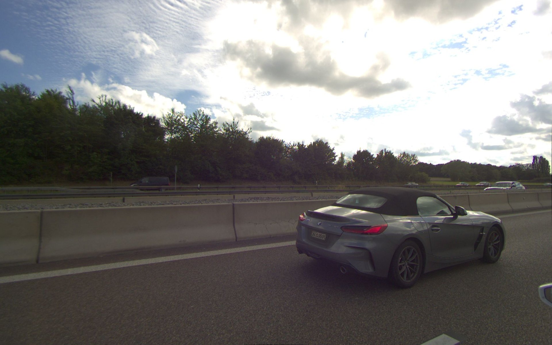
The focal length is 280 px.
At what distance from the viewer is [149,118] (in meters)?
47.9

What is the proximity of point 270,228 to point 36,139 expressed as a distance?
50559 millimetres

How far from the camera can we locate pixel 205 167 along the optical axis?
4720 cm

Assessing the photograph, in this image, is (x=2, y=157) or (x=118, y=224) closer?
(x=118, y=224)

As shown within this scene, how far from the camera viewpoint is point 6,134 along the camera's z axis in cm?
3752

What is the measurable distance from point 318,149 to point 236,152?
19.3m

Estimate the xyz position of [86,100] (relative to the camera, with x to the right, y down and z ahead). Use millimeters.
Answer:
(-27178, -10052, 40102)

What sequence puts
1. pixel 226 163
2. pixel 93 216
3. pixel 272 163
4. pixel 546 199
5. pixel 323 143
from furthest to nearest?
pixel 323 143
pixel 272 163
pixel 226 163
pixel 546 199
pixel 93 216

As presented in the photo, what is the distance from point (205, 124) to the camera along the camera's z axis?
49.1 meters

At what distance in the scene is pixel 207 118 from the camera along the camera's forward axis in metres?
49.2

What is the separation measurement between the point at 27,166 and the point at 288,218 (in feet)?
153

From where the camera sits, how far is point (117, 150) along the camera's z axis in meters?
43.3

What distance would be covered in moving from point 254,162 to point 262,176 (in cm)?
328

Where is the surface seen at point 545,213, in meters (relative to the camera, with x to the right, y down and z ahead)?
(11.36, 1.57, 12.03)

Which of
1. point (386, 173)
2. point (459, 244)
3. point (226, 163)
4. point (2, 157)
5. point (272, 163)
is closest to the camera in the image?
point (459, 244)

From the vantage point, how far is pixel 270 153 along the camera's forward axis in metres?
54.7

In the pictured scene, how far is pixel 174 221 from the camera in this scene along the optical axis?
5.96m

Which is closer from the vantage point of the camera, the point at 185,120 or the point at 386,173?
the point at 185,120

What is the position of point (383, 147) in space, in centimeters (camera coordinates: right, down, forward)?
(2713, -683, 7323)

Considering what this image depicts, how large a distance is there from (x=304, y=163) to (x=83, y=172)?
37973mm

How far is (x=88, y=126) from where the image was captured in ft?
135

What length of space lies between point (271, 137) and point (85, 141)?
31.4 m

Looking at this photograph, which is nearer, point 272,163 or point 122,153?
point 122,153
